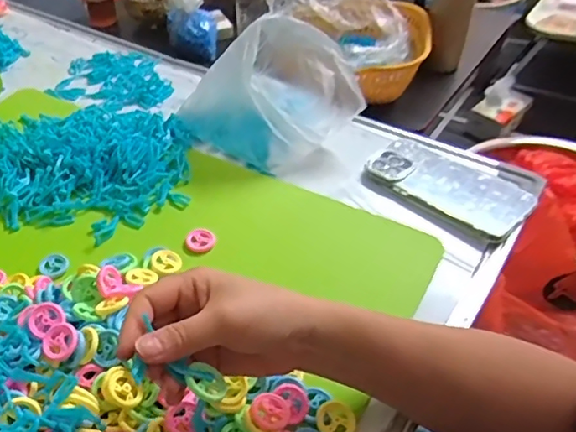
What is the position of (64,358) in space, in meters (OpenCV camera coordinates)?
(-0.173, 0.111, 0.399)

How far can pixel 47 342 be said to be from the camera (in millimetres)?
402

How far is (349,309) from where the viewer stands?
1.282 feet

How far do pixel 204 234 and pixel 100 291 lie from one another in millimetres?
135

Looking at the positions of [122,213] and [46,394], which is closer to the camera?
[46,394]

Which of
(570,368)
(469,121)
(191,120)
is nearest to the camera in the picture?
(570,368)

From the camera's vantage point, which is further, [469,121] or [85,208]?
[469,121]

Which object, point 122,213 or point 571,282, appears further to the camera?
point 571,282

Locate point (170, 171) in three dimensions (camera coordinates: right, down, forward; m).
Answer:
(-0.134, -0.050, 0.613)

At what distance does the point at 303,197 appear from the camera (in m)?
0.608

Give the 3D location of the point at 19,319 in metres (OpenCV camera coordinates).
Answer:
(-0.218, 0.084, 0.413)

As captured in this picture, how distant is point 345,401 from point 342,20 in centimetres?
68.8

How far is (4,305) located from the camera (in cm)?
45.0

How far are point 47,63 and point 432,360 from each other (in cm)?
69.3

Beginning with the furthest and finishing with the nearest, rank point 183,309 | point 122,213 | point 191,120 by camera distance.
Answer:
point 191,120, point 122,213, point 183,309

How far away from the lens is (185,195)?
59.6 cm

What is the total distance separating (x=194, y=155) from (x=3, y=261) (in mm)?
240

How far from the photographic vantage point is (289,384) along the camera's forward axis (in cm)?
42.8

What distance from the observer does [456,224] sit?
1.948 feet

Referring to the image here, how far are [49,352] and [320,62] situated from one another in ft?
1.448

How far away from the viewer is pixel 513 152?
130.8cm

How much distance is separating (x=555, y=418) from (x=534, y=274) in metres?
0.593

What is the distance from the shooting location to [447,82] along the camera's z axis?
970 millimetres
